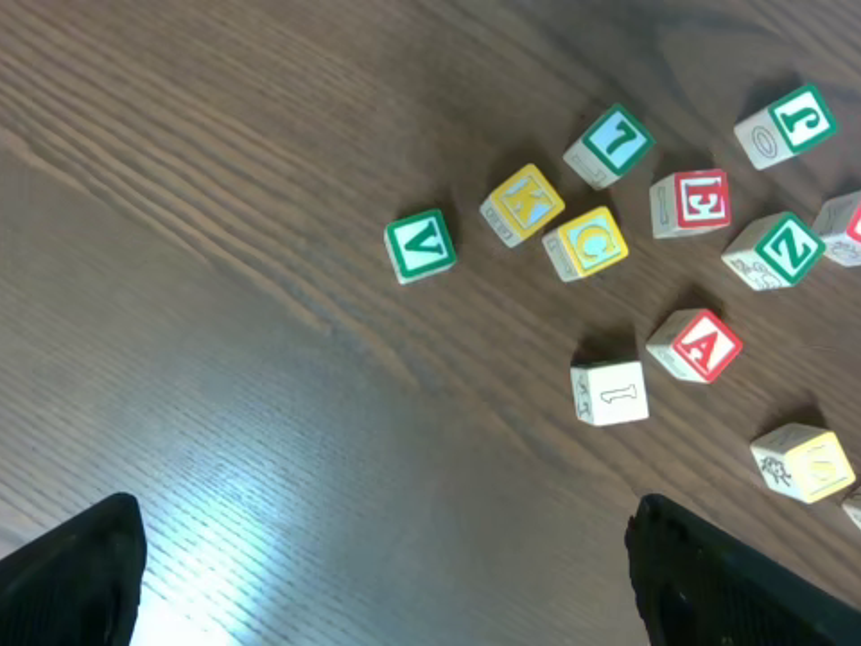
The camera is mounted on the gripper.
In this photo, which edge of the yellow-faced cube at pixel (522, 205) faces toward the red-lettered block at pixel (693, 343): right or left?
=> Right
If you scanned the image starting at its left edge, which would you reach last, the red-lettered block at pixel (693, 343) or the yellow-faced cube at pixel (522, 205)?
=> The red-lettered block
